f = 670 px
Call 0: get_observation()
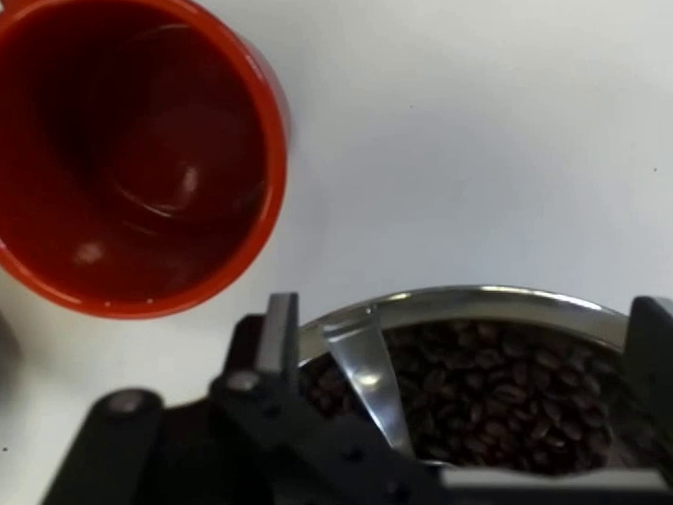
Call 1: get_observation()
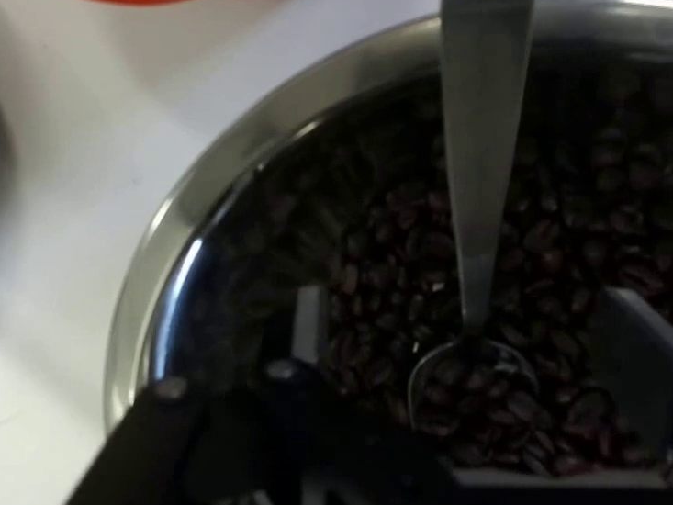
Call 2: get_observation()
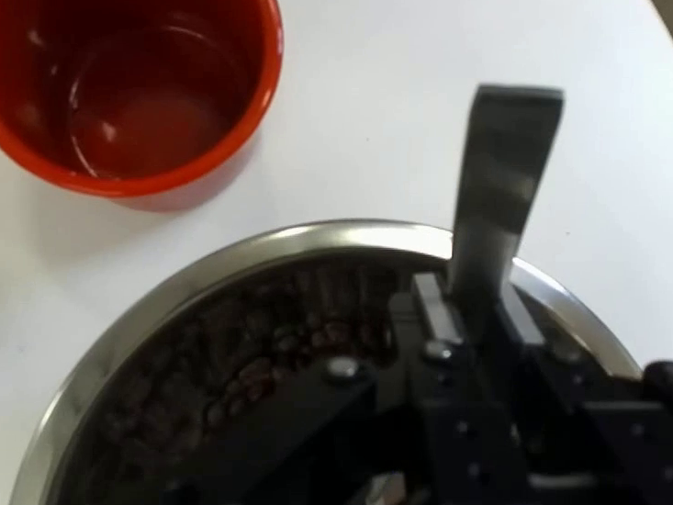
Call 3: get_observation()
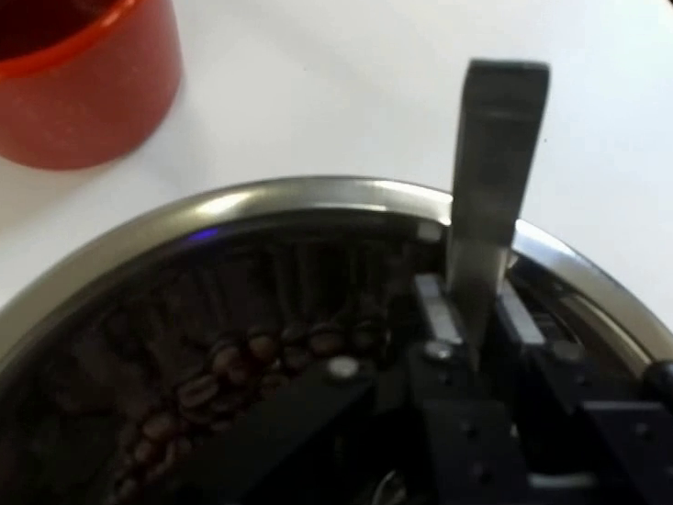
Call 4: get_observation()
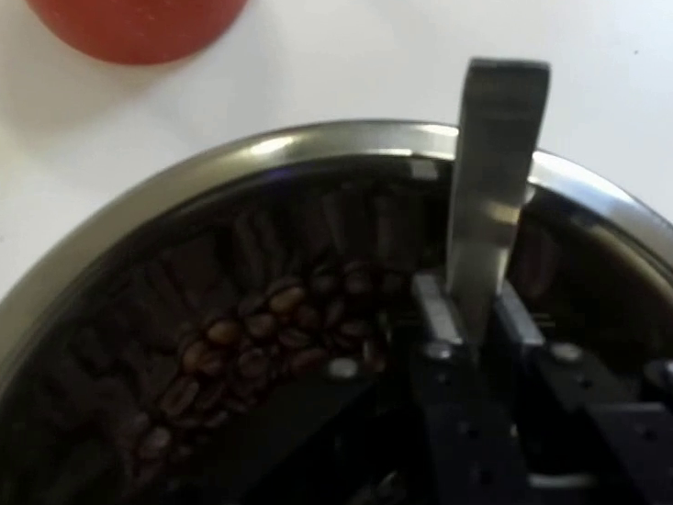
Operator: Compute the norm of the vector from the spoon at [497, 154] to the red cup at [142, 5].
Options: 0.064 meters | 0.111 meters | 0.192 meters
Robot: 0.111 meters
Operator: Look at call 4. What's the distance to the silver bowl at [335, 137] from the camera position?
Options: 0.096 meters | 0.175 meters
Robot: 0.175 meters
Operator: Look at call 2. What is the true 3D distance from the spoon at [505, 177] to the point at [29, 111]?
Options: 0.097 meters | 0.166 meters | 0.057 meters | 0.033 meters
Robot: 0.166 meters
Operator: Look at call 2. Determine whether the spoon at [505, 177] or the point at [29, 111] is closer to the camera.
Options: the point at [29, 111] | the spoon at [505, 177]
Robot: the spoon at [505, 177]
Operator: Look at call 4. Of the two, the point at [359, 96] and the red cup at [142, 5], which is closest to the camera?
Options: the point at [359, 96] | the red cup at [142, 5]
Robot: the red cup at [142, 5]
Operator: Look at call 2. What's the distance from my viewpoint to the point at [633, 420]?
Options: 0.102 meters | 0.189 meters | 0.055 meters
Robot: 0.102 meters
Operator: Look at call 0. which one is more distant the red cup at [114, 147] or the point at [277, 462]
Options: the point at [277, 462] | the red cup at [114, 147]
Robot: the red cup at [114, 147]
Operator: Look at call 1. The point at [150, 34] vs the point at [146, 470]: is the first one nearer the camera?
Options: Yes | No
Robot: No
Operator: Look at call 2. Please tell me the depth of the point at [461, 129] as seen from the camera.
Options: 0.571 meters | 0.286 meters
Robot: 0.286 meters
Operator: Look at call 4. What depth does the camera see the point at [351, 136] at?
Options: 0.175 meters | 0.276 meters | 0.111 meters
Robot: 0.175 meters
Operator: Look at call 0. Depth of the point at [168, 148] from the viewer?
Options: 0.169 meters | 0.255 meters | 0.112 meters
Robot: 0.255 meters
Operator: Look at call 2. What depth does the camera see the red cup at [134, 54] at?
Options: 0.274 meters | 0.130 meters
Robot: 0.274 meters
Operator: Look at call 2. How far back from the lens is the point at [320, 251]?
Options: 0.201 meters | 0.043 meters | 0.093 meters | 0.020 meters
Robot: 0.201 meters
